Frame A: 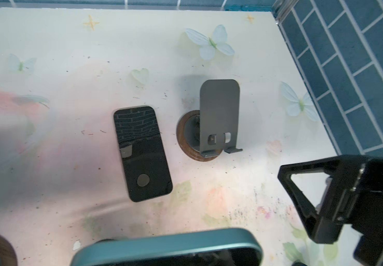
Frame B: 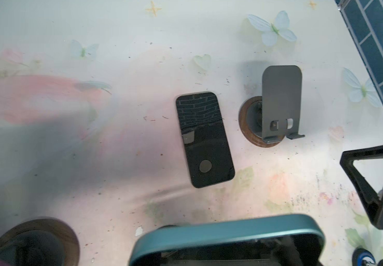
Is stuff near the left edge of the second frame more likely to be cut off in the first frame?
Yes.
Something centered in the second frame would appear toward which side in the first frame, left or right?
Left.
